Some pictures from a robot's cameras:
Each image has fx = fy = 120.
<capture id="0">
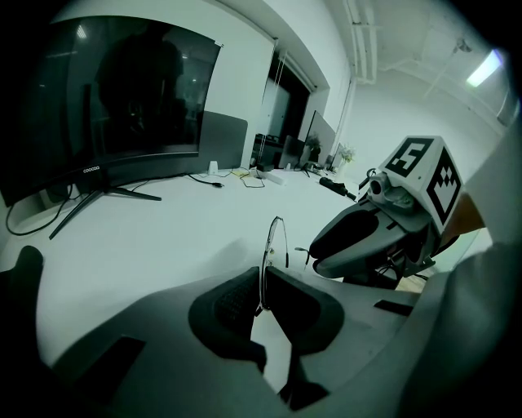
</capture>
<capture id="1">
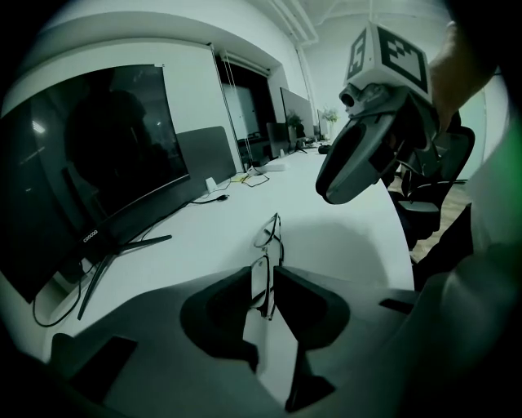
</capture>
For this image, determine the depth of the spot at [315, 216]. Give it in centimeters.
23.8 centimeters

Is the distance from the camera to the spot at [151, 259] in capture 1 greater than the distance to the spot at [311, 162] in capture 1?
no

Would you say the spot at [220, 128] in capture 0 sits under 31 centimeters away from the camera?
no

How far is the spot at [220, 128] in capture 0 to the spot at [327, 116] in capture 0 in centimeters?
165.9 centimeters

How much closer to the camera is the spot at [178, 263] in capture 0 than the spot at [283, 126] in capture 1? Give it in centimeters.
69.7 centimeters

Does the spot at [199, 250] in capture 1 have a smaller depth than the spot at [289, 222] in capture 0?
yes

